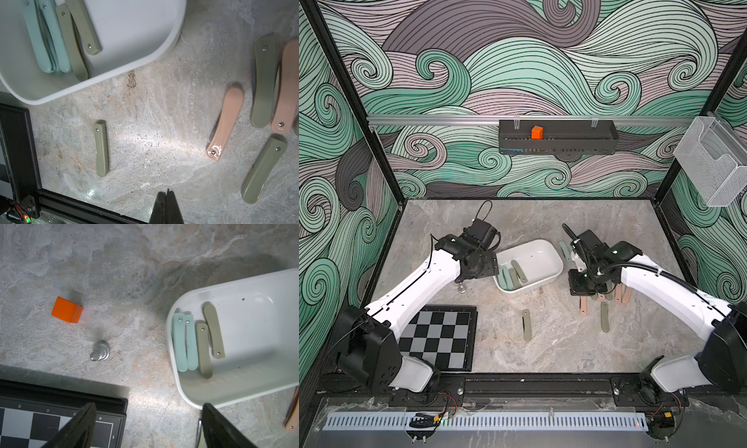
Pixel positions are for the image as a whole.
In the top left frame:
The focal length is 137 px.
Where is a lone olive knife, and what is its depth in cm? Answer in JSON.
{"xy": [102, 148], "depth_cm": 24.0}
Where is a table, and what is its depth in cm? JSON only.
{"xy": [154, 136], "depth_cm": 22.0}
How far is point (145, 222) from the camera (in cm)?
27.6
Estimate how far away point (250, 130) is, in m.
0.188
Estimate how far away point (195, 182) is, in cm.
22.8
